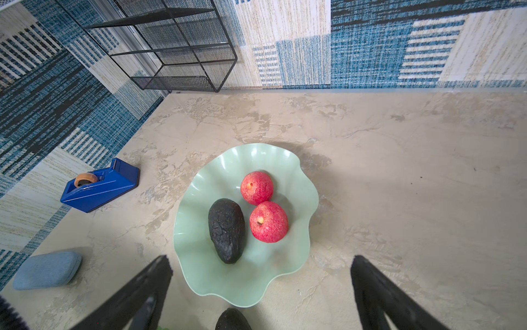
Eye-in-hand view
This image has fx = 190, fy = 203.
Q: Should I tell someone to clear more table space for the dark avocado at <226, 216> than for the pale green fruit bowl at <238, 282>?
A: no
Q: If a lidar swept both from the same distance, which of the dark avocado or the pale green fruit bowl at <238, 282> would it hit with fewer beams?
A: the dark avocado
